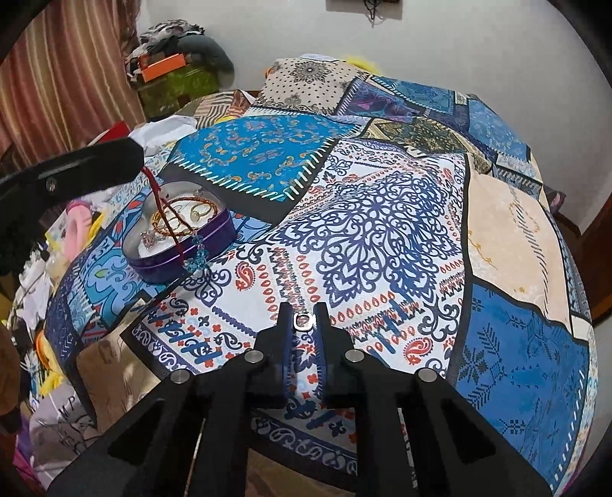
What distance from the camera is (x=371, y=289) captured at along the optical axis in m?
0.125

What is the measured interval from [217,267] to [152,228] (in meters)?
0.097

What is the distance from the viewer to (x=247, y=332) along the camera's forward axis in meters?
0.114

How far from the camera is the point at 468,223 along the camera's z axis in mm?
161

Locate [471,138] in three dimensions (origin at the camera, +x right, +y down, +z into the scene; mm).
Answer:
(411, -271, 397)

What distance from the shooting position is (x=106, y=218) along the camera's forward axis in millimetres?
308

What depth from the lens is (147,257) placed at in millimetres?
153

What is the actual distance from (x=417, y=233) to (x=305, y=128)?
0.911 ft

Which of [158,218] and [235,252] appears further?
[158,218]

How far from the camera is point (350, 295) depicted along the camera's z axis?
125 mm

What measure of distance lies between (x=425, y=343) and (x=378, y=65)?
4.771 ft

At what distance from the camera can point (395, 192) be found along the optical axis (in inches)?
6.37

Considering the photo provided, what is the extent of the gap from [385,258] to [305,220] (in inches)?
2.30

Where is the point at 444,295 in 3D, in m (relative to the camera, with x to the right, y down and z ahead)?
(0.086, 0.025, 0.118)

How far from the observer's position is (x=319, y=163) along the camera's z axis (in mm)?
252

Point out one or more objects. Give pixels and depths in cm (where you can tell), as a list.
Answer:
- small square silver ring (304, 320)
- small teal beaded charm (195, 262)
- thin red cord (157, 195)
- heart-shaped purple tin (180, 237): 17.6 cm
- patterned bedspread (383, 245): 13.9 cm

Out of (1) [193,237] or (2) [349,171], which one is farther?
(2) [349,171]

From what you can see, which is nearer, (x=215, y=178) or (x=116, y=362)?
(x=116, y=362)
